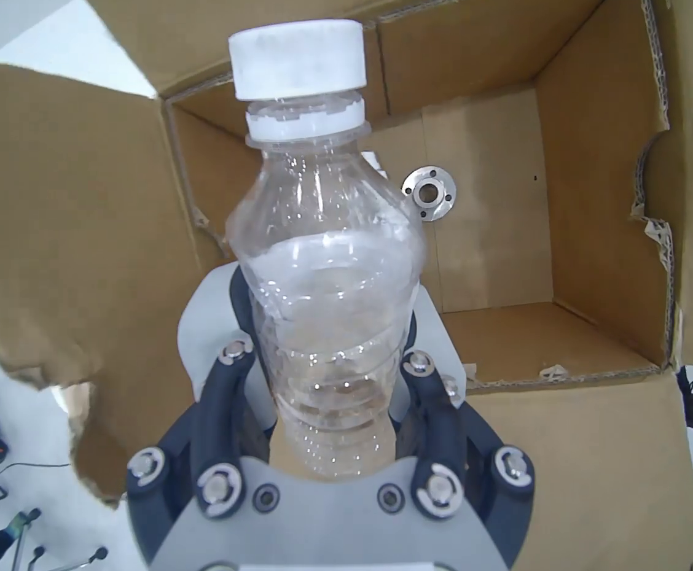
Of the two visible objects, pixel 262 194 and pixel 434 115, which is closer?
pixel 262 194

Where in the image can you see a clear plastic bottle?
[324, 259]

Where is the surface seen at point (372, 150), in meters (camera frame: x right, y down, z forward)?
(0.030, -0.155, 0.340)

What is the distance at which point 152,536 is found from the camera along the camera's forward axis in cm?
5.7

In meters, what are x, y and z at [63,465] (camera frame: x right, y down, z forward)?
(-1.404, 0.892, 1.275)

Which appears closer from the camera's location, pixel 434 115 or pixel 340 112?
pixel 340 112

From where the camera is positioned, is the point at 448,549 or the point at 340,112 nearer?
the point at 448,549

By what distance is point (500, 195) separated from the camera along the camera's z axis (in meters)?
0.322

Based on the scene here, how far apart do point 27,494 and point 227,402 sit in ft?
7.962

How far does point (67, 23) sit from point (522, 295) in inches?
26.66

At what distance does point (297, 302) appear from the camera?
0.303 ft

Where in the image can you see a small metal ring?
(429, 192)

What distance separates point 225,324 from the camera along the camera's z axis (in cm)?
10.0

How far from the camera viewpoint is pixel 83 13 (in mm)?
332

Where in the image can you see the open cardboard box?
(601,167)

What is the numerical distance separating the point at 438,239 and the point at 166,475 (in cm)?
32.7

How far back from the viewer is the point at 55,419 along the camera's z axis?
4.067 feet

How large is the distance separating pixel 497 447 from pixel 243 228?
3.75 inches

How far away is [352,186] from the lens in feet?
0.289

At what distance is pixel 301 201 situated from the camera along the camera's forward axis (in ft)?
0.283
